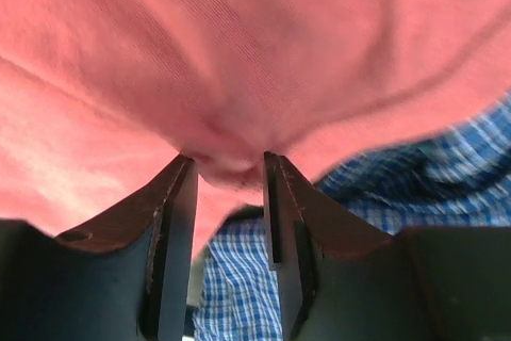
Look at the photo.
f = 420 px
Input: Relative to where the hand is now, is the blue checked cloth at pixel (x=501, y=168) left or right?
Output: Easy: right.
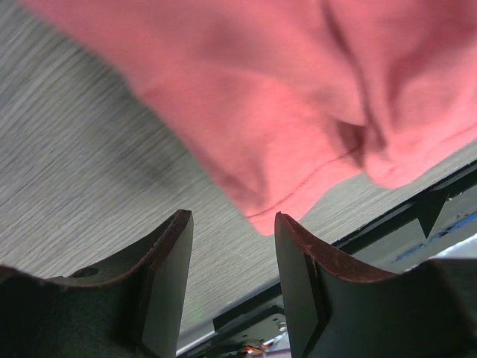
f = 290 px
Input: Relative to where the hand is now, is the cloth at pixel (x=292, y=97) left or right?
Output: Easy: right.
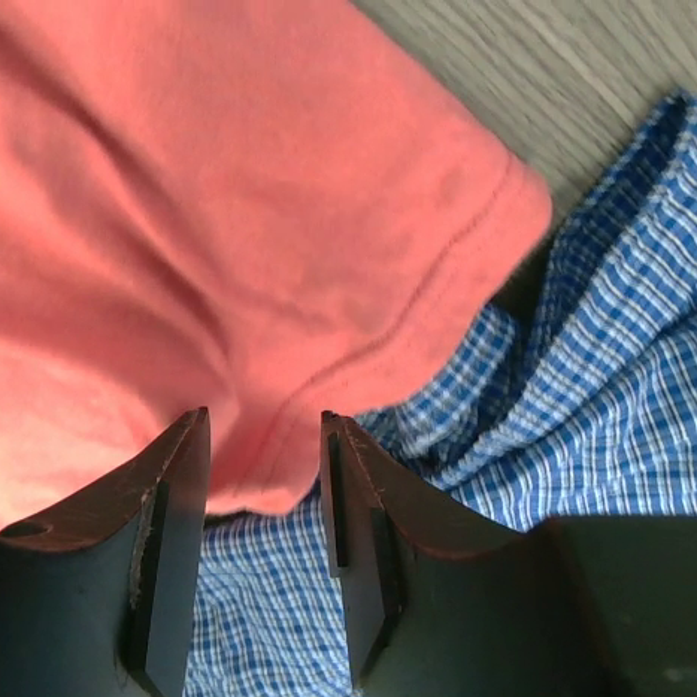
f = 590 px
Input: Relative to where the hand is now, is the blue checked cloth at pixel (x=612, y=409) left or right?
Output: Easy: right.
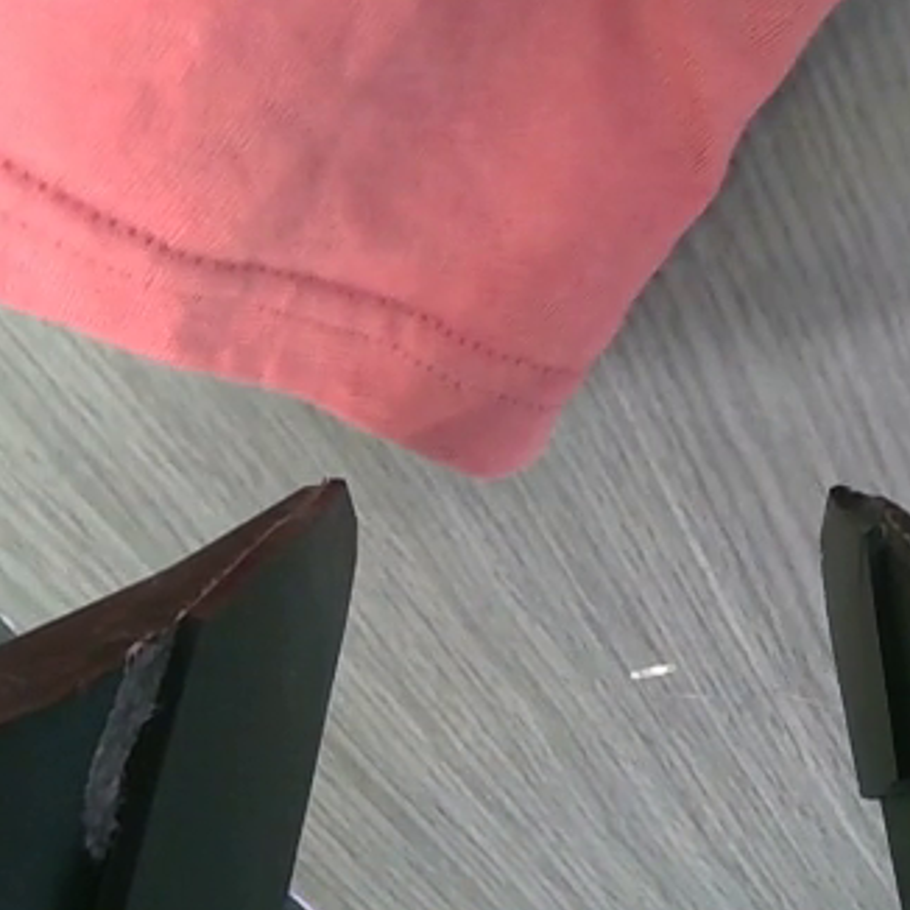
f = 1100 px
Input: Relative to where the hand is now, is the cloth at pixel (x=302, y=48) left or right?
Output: Easy: left.
